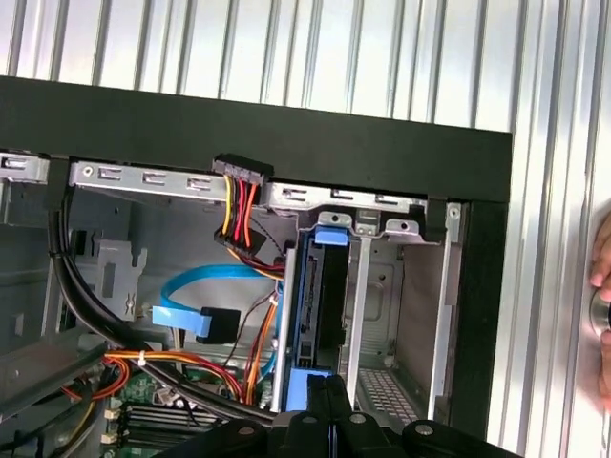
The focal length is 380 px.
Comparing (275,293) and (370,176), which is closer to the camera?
(370,176)

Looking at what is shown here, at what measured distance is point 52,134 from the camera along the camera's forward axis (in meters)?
0.18

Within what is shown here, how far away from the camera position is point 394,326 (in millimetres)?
349

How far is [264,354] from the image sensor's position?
0.29m

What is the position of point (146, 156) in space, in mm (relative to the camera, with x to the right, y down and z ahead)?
(-76, -37, 179)

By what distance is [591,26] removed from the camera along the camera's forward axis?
0.37m

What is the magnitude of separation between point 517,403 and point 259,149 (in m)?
0.35

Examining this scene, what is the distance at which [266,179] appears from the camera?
0.17 m

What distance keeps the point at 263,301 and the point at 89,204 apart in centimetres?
16.4

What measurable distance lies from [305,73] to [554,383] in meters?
0.38

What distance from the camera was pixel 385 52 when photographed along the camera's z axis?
365 millimetres

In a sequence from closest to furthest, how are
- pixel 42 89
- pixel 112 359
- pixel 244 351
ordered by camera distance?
pixel 42 89 < pixel 112 359 < pixel 244 351

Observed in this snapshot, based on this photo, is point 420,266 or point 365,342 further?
point 365,342

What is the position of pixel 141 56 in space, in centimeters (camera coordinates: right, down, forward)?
(-15.8, -17.0, 36.1)

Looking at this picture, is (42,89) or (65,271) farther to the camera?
(65,271)

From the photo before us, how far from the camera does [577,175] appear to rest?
365 millimetres

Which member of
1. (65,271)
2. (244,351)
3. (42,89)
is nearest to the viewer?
(42,89)

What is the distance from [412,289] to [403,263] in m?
0.05

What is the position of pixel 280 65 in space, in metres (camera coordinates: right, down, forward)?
(-0.025, -0.162, 0.362)

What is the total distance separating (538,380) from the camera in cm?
35.8

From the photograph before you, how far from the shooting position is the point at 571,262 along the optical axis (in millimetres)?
362

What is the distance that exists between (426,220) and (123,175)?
150 mm

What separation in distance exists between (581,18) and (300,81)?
285 millimetres
